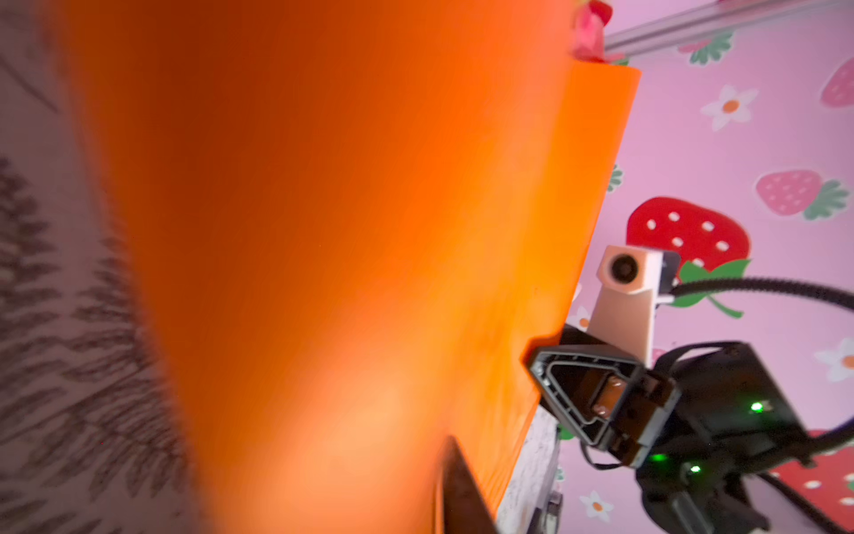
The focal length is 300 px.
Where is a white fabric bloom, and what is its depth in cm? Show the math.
Location: (727, 110)
Opposite edges: (724, 86), (735, 121)
Size in pixels = √((735 − 724)² + (121 − 86)²) = 37 px
True size ≈ 5.7 cm
Distance = focal length × true size / size in pixels = 300 × 5.7 / 37 = 46.2 cm
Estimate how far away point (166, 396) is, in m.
0.068
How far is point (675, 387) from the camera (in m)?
0.200
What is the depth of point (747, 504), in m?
0.241
